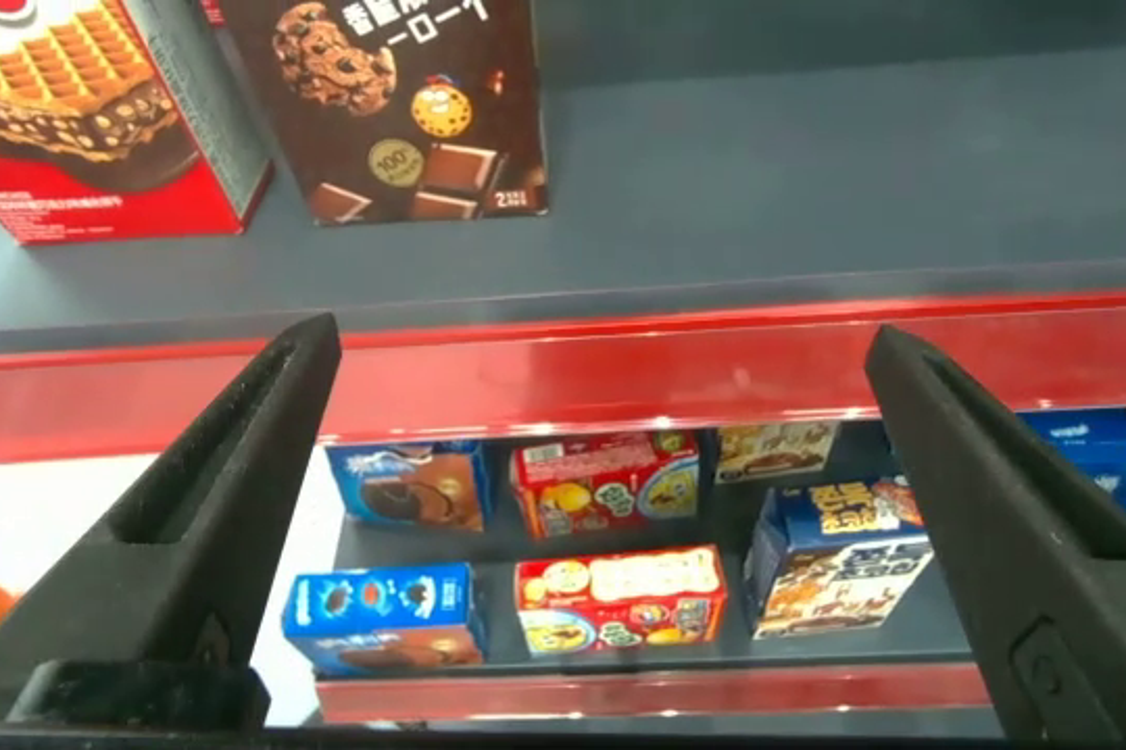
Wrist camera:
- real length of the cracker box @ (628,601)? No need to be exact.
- 14 cm, roughly.
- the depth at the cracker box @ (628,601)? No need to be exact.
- I'd estimate 46 cm.
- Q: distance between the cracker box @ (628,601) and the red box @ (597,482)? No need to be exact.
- Roughly 10 cm in a straight line.
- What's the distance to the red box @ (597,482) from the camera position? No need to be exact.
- I'd say 53 cm.
